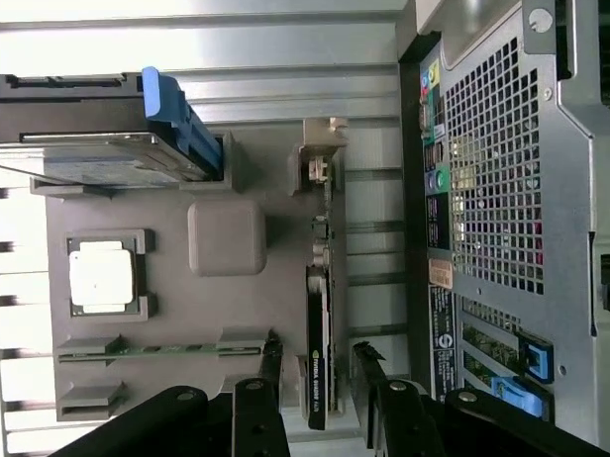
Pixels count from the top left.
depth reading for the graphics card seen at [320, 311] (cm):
21.4
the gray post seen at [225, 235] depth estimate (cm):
14.7
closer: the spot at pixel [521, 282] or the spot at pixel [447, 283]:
spot at pixel [521, 282]
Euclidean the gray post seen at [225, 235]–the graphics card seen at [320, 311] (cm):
8.8
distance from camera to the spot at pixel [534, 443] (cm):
7.9
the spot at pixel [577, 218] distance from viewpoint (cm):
13.7
